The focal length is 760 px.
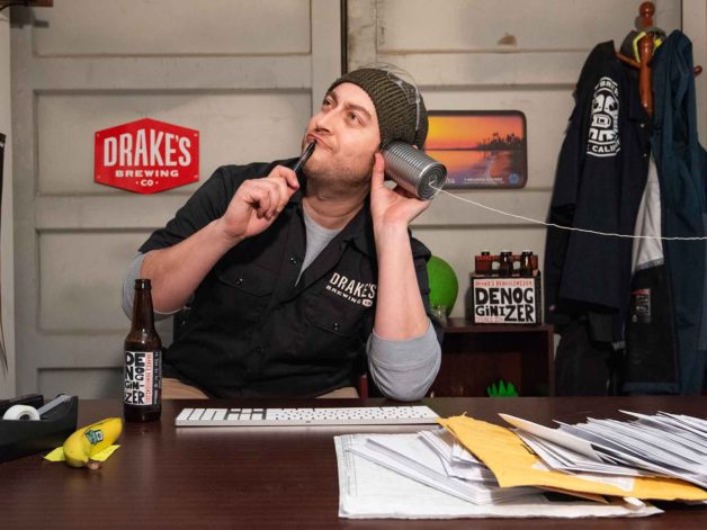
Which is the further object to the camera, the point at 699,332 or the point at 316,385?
the point at 699,332

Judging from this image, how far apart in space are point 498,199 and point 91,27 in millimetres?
1646

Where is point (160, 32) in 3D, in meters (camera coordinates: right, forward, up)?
(-0.72, 2.82, 0.87)

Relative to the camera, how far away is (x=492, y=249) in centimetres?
287

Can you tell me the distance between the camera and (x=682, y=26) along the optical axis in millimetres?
2842

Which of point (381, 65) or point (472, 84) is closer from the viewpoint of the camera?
point (381, 65)

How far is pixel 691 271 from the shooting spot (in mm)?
2575

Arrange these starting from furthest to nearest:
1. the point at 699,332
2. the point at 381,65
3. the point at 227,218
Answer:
the point at 699,332, the point at 381,65, the point at 227,218

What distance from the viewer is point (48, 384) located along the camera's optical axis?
2.83 metres

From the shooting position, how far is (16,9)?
279 centimetres

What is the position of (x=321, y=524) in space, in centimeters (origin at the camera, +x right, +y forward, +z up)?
(-3, 72, -25)

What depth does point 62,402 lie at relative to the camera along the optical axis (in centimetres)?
108

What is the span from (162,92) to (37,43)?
0.49 meters

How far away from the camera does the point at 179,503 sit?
777 mm

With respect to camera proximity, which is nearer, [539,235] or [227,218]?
[227,218]

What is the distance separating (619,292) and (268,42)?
1.56 metres

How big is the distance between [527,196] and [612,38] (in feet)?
2.23

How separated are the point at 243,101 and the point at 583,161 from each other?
1264mm

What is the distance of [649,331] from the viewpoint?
2.58 m

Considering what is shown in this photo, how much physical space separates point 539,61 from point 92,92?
5.49 feet

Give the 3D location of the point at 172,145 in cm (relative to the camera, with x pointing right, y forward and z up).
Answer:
(-67, 282, 45)

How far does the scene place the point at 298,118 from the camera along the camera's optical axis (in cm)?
285

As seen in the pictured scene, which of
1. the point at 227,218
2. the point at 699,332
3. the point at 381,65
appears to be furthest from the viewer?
the point at 699,332
